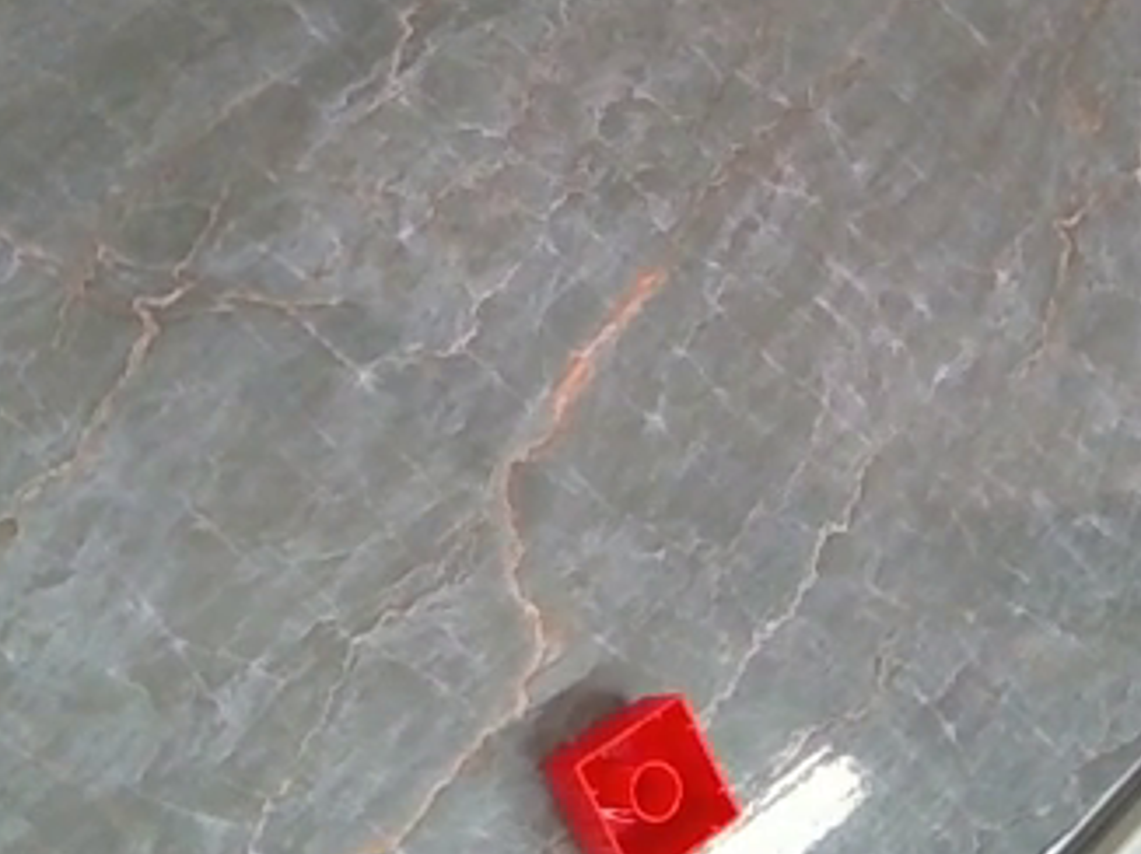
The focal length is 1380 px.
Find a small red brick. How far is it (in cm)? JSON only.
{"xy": [645, 789], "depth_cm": 31.8}
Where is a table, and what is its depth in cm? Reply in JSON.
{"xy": [740, 103], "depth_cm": 41.3}
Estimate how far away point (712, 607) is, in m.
0.356
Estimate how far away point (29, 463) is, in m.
0.296
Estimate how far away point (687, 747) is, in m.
0.319
